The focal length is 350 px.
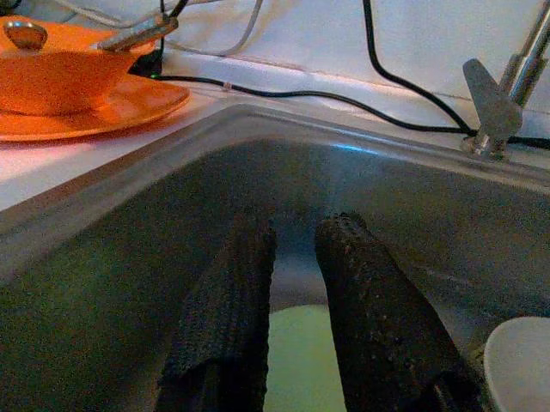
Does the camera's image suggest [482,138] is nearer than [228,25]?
Yes

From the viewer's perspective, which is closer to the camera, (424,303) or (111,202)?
(424,303)

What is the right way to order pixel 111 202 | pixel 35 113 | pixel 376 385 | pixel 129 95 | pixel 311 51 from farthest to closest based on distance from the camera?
pixel 311 51 > pixel 129 95 > pixel 35 113 > pixel 111 202 > pixel 376 385

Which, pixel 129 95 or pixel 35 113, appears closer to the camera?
pixel 35 113

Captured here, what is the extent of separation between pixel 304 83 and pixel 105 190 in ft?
0.914

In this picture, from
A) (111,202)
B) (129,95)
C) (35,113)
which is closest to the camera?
(111,202)

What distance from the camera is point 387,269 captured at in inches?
2.82

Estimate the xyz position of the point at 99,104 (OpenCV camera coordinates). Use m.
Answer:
(-0.162, -0.087, 0.313)

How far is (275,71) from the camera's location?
0.420 meters

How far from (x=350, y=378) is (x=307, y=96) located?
0.381 metres

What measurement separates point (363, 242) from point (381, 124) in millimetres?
327

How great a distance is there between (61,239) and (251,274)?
14.6 centimetres

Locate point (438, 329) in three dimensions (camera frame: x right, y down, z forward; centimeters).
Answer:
(2.9, 2.3, 6.1)

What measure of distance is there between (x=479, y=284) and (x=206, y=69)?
15.87 inches

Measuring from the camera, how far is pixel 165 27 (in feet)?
0.728

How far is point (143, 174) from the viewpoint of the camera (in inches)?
9.32

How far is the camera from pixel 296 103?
410mm

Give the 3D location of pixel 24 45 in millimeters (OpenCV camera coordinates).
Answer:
(-164, -100, 223)

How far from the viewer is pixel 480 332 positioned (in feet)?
1.105

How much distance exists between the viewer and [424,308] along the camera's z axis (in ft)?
0.209

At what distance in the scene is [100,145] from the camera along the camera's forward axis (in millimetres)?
264

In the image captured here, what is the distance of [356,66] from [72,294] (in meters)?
0.355

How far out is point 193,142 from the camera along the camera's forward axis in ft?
0.957
